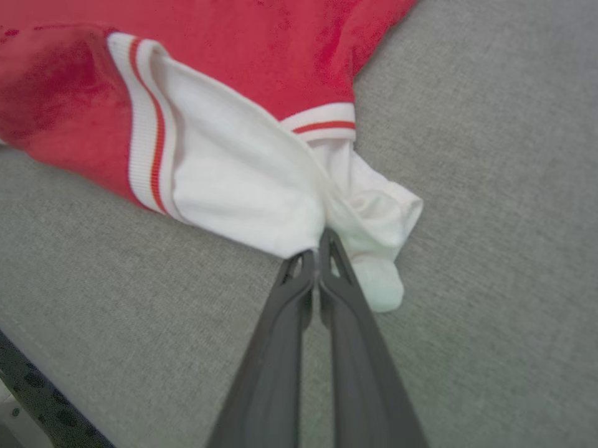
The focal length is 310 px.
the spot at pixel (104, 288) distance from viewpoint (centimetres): 12.9
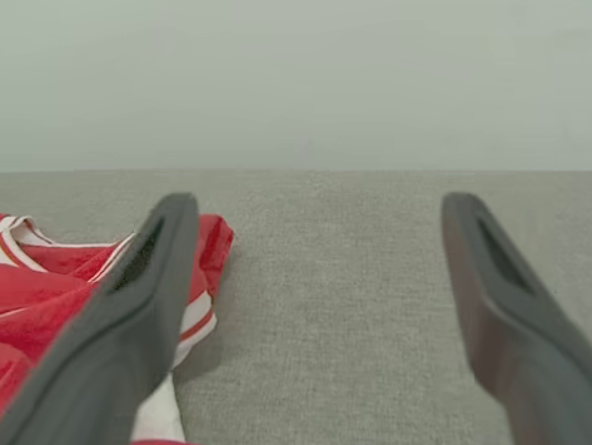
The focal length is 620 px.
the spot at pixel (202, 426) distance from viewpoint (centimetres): 26.5
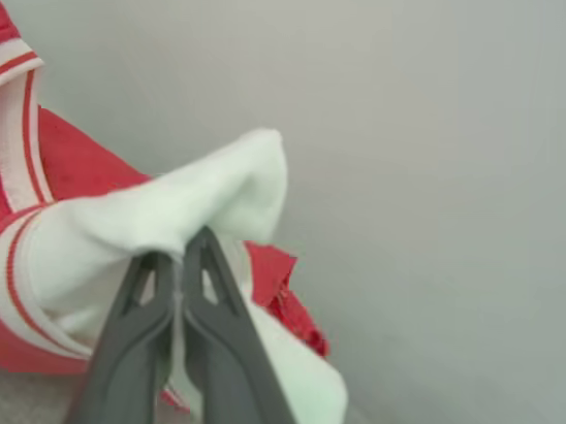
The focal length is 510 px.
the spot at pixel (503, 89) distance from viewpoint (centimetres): 31.3
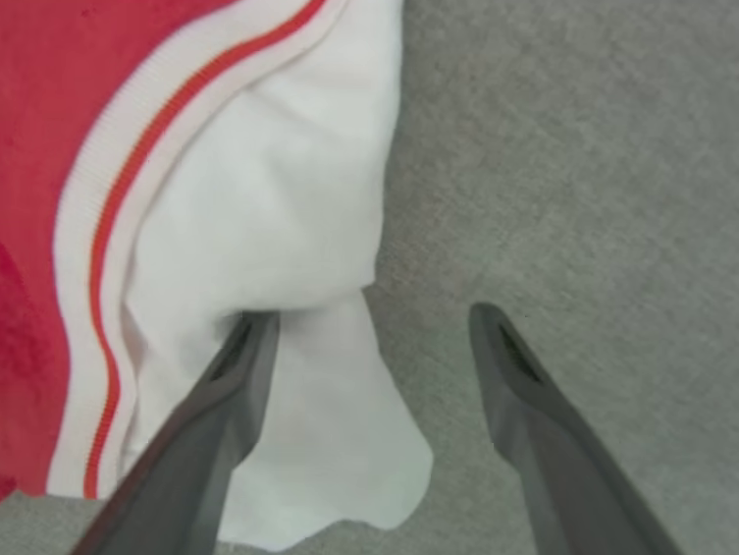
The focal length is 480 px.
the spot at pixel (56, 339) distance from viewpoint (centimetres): 10.4
